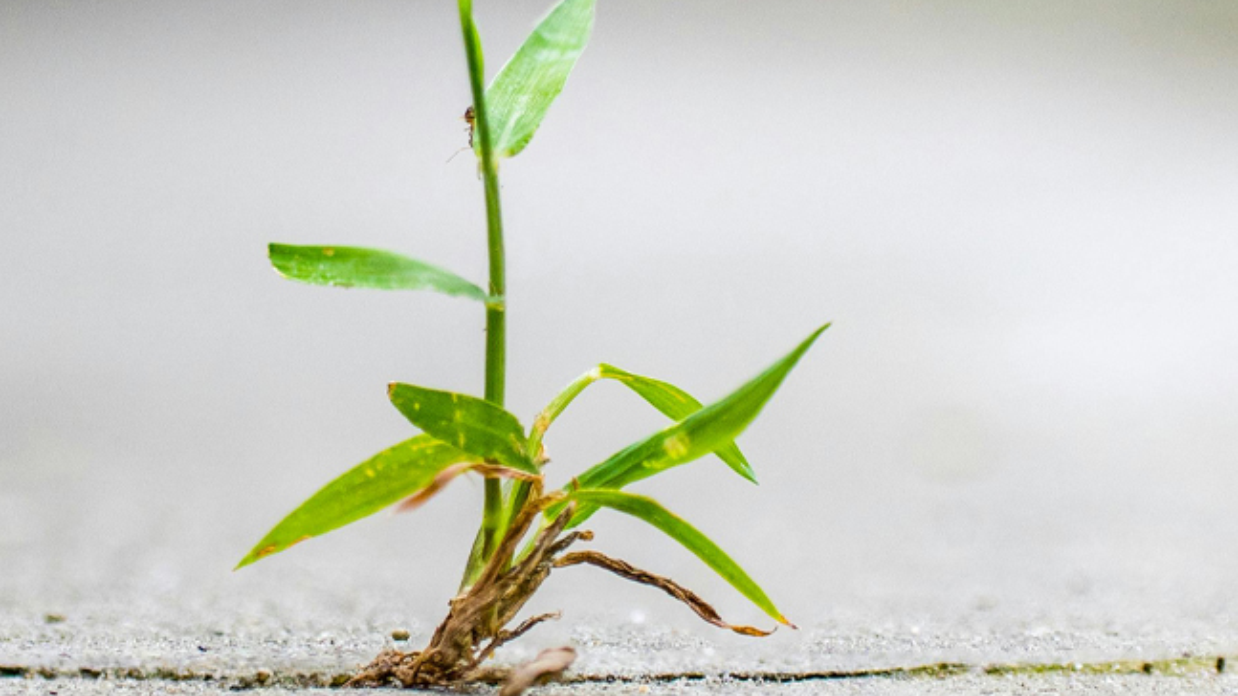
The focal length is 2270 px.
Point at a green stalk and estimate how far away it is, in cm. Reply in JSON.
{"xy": [490, 251], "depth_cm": 24.1}
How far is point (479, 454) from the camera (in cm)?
24.4
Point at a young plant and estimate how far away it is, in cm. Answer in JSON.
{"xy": [492, 431], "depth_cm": 24.4}
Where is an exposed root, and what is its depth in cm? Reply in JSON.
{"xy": [509, 599], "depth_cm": 25.5}
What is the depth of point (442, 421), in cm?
24.1
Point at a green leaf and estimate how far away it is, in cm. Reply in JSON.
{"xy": [695, 429], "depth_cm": 24.0}
